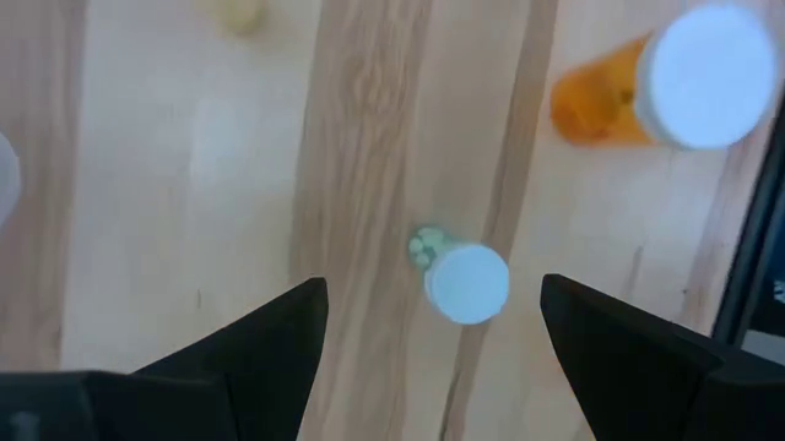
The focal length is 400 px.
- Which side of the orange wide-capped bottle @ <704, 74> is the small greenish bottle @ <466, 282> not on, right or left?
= right
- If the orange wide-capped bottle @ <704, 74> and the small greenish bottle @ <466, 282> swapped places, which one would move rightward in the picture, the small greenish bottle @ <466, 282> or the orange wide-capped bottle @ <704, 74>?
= the small greenish bottle
